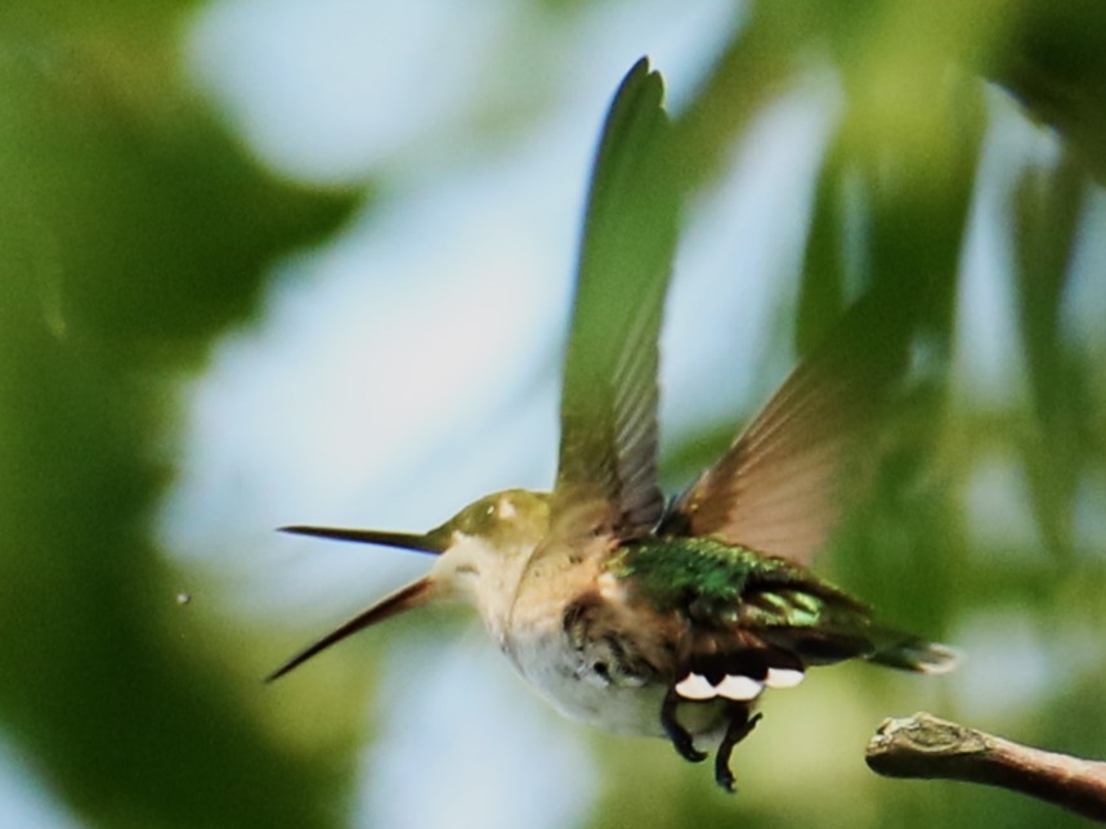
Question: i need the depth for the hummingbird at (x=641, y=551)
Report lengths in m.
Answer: Approx. 0.309 metres

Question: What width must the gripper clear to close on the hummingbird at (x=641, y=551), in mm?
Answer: Approx. 70 millimetres

